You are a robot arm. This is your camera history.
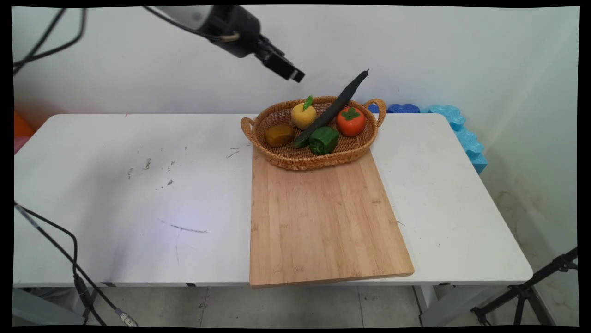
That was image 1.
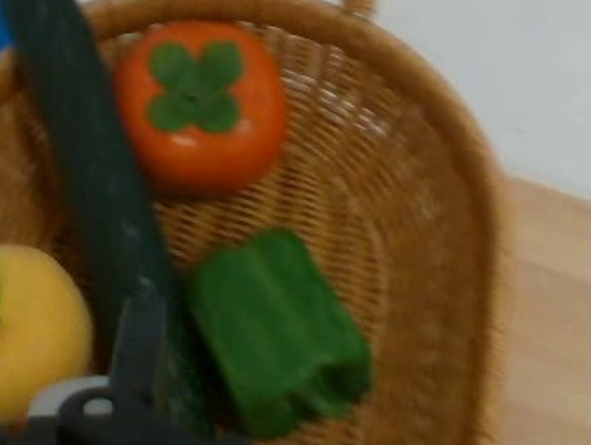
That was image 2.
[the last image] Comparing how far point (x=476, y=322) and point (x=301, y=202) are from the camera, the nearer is point (x=476, y=322).
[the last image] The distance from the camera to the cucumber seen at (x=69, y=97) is 46.1 centimeters.
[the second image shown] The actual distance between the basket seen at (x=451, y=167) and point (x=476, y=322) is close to 8.6 centimeters.
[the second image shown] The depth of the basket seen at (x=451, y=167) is 50.7 centimeters.
